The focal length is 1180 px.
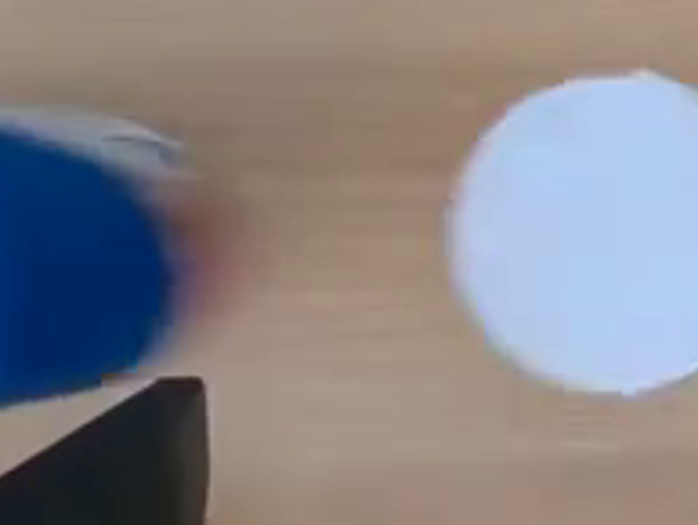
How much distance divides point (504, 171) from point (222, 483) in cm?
11.0

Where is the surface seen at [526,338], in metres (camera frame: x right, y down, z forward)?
(0.026, 0.011, 0.172)

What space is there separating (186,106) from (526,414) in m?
0.094

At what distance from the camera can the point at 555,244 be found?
0.170 m

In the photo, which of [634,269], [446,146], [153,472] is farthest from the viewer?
[446,146]

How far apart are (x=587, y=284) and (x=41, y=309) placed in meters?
0.077

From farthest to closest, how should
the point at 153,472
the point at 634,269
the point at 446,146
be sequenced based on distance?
the point at 446,146 > the point at 634,269 > the point at 153,472

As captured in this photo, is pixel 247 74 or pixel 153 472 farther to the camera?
pixel 247 74

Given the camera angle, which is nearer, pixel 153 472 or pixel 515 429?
pixel 153 472

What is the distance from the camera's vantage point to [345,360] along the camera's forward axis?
0.795ft

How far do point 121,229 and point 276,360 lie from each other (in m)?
0.086

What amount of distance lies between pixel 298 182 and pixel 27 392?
88mm

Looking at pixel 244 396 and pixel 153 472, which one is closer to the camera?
pixel 153 472

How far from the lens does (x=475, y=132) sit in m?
0.234

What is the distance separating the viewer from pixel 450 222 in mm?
237

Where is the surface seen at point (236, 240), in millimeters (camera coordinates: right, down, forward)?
(-23, -5, 242)

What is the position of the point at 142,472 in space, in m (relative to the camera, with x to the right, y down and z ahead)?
(-0.015, 0.015, 0.085)

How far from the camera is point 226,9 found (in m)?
0.236

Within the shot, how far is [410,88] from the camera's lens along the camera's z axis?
0.234 meters

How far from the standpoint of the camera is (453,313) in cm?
23.9

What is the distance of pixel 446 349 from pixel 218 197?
0.184 feet

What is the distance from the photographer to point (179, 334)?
246 mm

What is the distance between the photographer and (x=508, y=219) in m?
0.170
